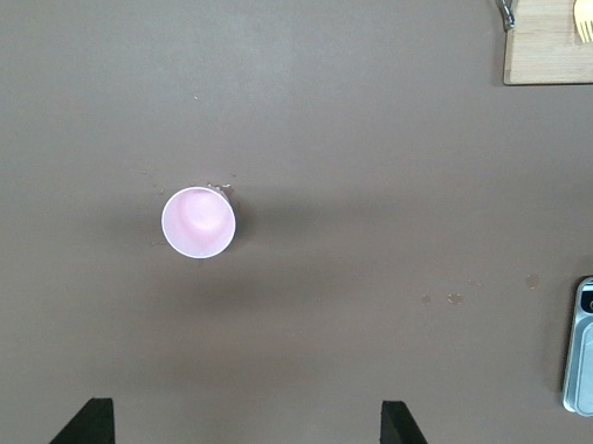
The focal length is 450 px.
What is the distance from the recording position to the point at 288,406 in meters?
0.618

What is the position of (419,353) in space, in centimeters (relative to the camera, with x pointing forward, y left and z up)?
(62.0, -16.8, -18.1)

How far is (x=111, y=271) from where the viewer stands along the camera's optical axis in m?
0.553

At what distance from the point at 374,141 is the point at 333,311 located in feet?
0.729

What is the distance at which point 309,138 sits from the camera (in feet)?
1.784

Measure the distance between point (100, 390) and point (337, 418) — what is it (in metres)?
0.328

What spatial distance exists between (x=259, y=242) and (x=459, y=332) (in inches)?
11.86

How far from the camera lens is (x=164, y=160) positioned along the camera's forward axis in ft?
1.744

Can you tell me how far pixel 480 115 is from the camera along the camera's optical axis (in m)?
0.559

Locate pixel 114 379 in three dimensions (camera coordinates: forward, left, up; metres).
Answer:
(0.584, 0.243, -0.210)

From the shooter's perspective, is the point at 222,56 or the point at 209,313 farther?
the point at 209,313

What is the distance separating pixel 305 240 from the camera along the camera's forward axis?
57.0cm

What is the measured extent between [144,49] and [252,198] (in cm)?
20.5

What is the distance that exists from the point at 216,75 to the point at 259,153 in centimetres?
10.0

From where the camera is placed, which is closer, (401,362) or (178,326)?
(178,326)

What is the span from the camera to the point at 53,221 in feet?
1.747

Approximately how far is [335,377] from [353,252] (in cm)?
17.9

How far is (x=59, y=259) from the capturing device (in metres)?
0.543

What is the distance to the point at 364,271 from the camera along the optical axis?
587 mm

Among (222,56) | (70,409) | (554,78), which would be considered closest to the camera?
(222,56)

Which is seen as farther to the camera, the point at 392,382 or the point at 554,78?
the point at 392,382

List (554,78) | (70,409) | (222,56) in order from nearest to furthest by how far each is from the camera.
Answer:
(222,56) → (554,78) → (70,409)

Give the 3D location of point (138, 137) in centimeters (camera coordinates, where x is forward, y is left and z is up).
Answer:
(52.3, 18.4, 9.8)
